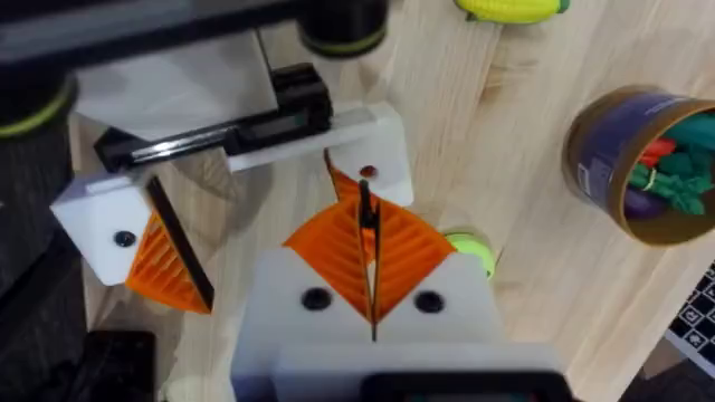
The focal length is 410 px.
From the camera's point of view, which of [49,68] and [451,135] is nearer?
[49,68]

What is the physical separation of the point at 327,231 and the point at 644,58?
39.7 centimetres

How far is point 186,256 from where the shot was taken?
232mm

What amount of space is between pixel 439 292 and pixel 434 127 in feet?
0.876

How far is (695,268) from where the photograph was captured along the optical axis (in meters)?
0.549

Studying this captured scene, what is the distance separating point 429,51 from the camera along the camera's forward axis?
36.9 centimetres

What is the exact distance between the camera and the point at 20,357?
137.8 cm

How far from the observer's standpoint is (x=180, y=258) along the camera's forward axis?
227mm

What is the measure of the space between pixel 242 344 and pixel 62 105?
0.092 metres

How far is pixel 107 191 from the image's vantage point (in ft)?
0.640

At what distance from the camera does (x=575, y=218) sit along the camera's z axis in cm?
47.9

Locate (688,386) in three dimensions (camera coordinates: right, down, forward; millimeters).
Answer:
(1659, 977, 2078)

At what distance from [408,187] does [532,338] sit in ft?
1.454

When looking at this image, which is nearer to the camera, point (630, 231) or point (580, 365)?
point (630, 231)

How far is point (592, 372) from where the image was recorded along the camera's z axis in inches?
24.35

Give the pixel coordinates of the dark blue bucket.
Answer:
[641, 162]

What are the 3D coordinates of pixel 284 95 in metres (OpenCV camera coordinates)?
(-0.035, -0.045, 0.185)
